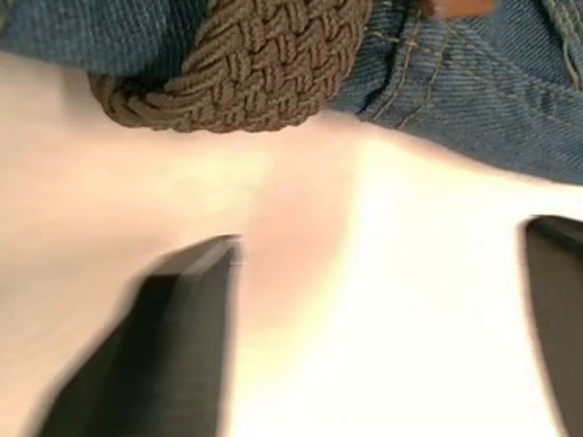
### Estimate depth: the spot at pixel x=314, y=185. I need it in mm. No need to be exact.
133 millimeters

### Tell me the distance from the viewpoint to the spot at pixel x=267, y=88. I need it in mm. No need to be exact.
99 millimeters

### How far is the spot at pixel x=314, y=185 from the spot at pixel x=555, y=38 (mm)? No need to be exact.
74 millimeters

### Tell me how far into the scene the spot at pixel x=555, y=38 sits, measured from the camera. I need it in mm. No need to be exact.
148 millimeters

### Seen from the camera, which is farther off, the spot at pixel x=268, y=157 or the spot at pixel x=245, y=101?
The spot at pixel x=268, y=157

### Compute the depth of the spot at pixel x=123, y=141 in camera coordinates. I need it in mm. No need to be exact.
116 millimeters

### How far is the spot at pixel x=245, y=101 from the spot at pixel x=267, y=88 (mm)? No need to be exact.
4 millimeters

